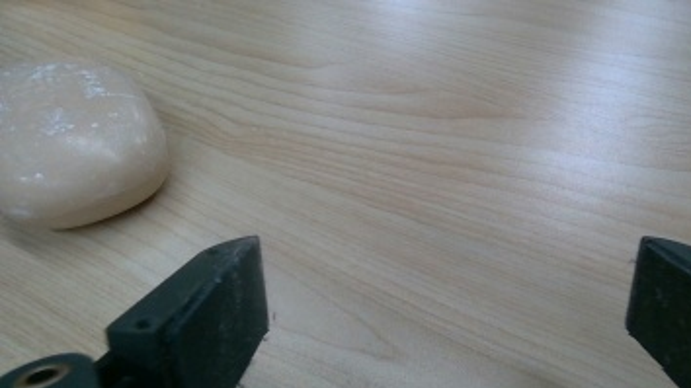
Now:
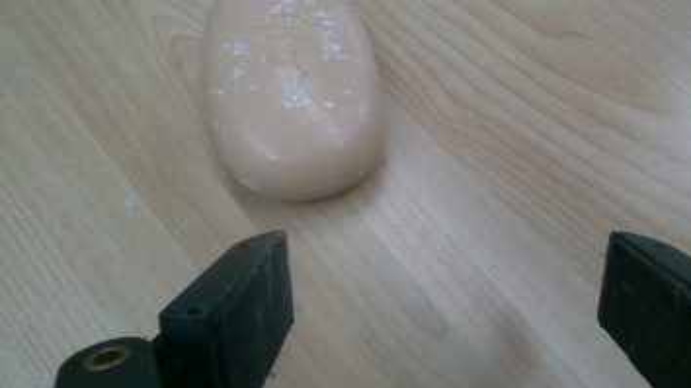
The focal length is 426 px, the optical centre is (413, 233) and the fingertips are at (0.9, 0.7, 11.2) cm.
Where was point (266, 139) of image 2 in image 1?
[30, 162]
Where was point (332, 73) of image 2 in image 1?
[97, 105]
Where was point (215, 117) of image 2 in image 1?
out of view
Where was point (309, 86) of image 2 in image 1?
[72, 116]
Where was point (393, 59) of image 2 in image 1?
[177, 110]
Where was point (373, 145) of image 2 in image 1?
[150, 151]
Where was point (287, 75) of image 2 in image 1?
[49, 113]
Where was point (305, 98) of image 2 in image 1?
[69, 124]
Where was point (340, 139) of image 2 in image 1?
[111, 149]
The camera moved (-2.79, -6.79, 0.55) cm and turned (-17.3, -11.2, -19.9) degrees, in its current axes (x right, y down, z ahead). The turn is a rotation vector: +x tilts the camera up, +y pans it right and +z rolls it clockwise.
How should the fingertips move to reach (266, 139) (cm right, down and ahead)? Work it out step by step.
In image 1: (30, 162)
Lens distortion: small
Corrected for the turn = (30, 162) rotated by (17.3, 11.2, 19.9) degrees = (184, -77)
Shift in y = -77 - 139 = -216 px
Pixels from centre = -77 - 233 = -310 px
Depth = (focal length × move down - pixels from centre × move ahead) / shift = (426 × (-6.79) - (-310) × 0.55) / (-216) = (-2892.54 - (-170.5)) / (-216) = -2722.04 / (-216) = 12.6 cm
Right of the camera = (x - centre x) × depth / focal length = (266 - 413) × 12.6 / 426 = -4.3 cm
Down from the camera = (y - centre y) × depth / focal length = (139 - 233) × 12.6 / 426 = -2.8 cm
Offset = (right, down, depth) - fingertips = (-4.3, -2.8, 12.6) - (0.9, 0.7, 11.2) = (-5.2, -3.5, 1.4) cm
Between the fingers? no
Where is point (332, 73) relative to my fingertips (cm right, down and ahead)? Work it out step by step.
In image 1: (97, 105)
Lens distortion: small
Corrected for the turn = (97, 105) rotated by (17.3, 11.2, 19.9) degrees = (253, -127)
Shift in y = -127 - 73 = -200 px
Pixels from centre = -127 - 233 = -360 px
Depth = (focal length × move down - pixels from centre × move ahead) / shift = (426 × (-6.79) - (-360) × 0.55) / (-200) = (-2892.54 - (-198)) / (-200) = -2694.54 / (-200) = 13.5 cm
Right of the camera = (x - centre x) × depth / focal length = (332 - 413) × 13.5 / 426 = -2.6 cm
Down from the camera = (y - centre y) × depth / focal length = (73 - 233) × 13.5 / 426 = -5.1 cm
Offset = (right, down, depth) - fingertips = (-2.6, -5.1, 13.5) - (0.9, 0.7, 11.2) = (-3.5, -5.8, 2.3) cm
Between the fingers? no
